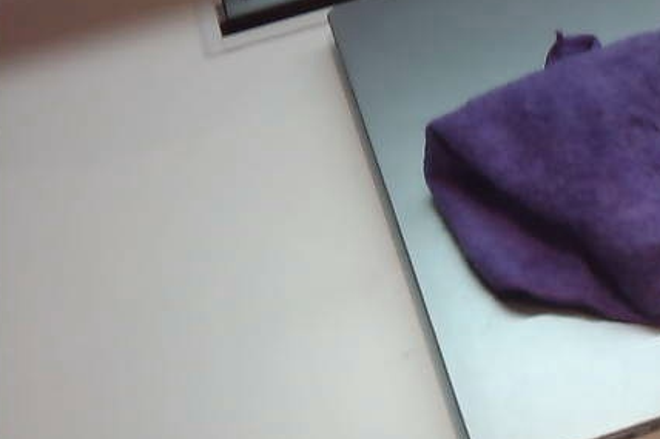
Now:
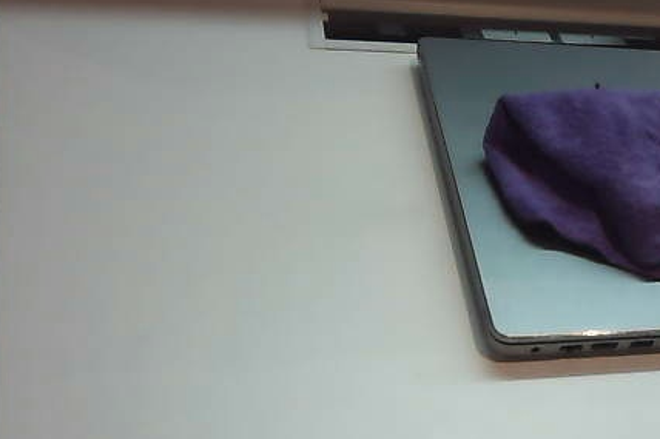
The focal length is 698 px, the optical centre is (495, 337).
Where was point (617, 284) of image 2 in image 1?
[623, 348]
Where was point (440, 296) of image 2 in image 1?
[414, 405]
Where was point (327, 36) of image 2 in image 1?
[224, 30]
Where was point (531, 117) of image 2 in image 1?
[473, 145]
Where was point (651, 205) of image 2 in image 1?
[647, 245]
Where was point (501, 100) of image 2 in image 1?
[432, 129]
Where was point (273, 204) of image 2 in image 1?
[203, 316]
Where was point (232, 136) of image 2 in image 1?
[140, 225]
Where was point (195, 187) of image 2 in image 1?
[112, 316]
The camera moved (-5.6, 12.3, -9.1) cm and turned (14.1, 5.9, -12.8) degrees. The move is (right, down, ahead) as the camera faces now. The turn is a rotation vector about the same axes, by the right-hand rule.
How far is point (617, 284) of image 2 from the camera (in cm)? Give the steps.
In image 1: (623, 348)
Lens distortion: small
With the camera's turn undone = (623, 348) rotated by (-14.1, -5.9, 12.8) degrees = (528, 543)
Parallax in y = 543 − 284 = 259 px
Pixels from centre = 543 − 337 = 206 px
Depth = (focal length × move down − pixels from centre × move ahead) / parallax = (698 × 12.3 − 206 × (-9.1)) / 259 = (8585.4 − (-1874.6)) / 259 = 10460 / 259 = 40.4 cm
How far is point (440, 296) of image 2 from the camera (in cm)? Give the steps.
In image 1: (414, 405)
Lens distortion: small
With the camera's turn undone = (414, 405) rotated by (-14.1, -5.9, 12.8) degrees = (300, 558)
Parallax in y = 558 − 296 = 262 px
Pixels from centre = 558 − 337 = 221 px
Depth = (focal length × move down − pixels from centre × move ahead) / parallax = (698 × 12.3 − 221 × (-9.1)) / 262 = (8585.4 − (-2011.1)) / 262 = 10596.5 / 262 = 40.4 cm
